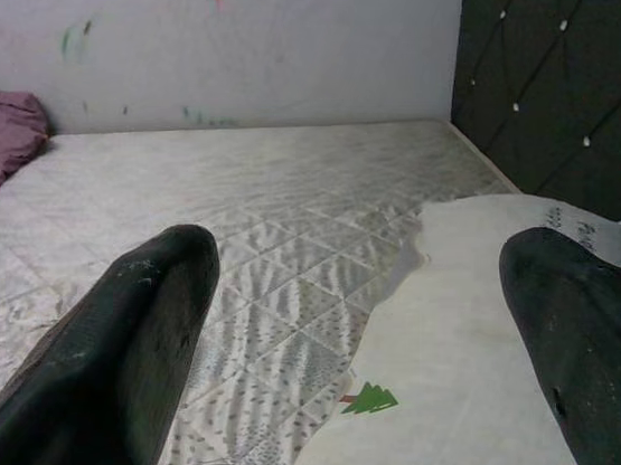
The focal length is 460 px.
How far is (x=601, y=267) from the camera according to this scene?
0.072 m

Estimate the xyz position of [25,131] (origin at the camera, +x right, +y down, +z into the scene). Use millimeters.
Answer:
(-779, -278, 1273)

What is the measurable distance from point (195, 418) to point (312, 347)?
0.176 metres

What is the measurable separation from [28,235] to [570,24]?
1093mm

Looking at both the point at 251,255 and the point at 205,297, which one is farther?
the point at 251,255

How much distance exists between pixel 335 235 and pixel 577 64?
0.528 meters

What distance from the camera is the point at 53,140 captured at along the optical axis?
54.17 inches

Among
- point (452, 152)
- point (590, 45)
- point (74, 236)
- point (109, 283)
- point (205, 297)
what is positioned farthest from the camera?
point (452, 152)

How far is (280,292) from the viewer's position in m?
0.738

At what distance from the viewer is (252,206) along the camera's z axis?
987 millimetres

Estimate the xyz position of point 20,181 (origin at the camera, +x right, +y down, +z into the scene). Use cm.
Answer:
(-70.3, -12.4, 113.3)

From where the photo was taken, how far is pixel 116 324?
64mm

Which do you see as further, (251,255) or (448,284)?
(251,255)

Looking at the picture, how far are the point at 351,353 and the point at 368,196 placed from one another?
1.535 ft

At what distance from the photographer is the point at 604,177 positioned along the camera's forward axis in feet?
2.350

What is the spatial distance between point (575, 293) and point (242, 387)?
0.556 metres

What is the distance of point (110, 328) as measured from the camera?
0.063 metres

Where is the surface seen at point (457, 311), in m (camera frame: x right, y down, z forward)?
(0.148, 0.079, 0.454)

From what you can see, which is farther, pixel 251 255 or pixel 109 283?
pixel 251 255

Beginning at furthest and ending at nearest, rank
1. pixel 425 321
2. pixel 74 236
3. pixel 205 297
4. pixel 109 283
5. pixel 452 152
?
pixel 452 152, pixel 74 236, pixel 425 321, pixel 205 297, pixel 109 283

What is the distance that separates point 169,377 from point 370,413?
0.343m

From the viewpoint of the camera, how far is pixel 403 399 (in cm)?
38.8

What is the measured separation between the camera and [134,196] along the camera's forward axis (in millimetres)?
1046
